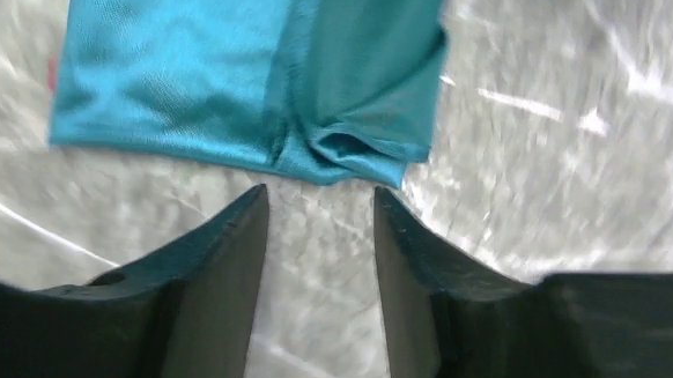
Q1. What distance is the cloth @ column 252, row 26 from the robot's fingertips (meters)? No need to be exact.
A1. approximately 0.09m

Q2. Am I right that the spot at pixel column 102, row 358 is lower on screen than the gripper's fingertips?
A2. yes

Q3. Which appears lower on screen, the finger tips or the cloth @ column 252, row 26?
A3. the finger tips

